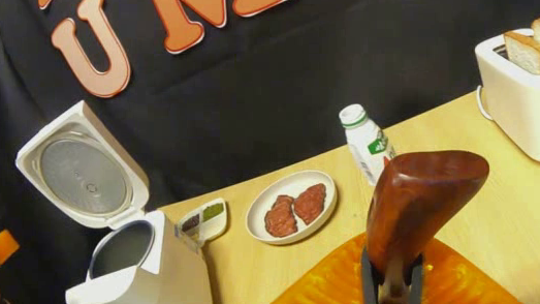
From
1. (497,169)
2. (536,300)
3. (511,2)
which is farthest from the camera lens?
(511,2)

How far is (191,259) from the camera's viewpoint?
0.57m

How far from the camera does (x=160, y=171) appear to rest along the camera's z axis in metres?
1.04

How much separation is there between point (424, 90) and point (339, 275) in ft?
2.43

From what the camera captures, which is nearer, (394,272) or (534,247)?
(394,272)

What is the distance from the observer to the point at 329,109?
31.58 inches

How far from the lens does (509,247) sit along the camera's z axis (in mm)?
309

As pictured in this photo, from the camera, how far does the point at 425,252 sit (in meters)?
0.12

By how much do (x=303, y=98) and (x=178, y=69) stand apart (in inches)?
13.20

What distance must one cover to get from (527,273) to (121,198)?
2.144 feet

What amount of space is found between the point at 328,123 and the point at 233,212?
34.8 cm

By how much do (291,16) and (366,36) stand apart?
17.8 cm

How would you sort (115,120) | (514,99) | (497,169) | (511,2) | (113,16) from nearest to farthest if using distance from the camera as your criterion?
(514,99) → (497,169) → (511,2) → (113,16) → (115,120)

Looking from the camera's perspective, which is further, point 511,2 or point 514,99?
point 511,2

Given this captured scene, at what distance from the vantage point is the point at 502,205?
0.36 m

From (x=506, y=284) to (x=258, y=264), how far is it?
40.9cm

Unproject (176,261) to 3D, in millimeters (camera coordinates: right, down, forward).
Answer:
(-168, 205, 510)

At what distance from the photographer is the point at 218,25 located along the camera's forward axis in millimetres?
720

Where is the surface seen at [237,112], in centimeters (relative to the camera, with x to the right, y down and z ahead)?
(-8.5, -11.2, 85.5)

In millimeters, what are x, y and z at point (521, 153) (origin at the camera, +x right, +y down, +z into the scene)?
(381, 21, 404)

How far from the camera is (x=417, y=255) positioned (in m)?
0.11

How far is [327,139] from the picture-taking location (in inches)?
33.80

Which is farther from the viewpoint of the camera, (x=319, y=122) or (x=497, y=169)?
(x=319, y=122)
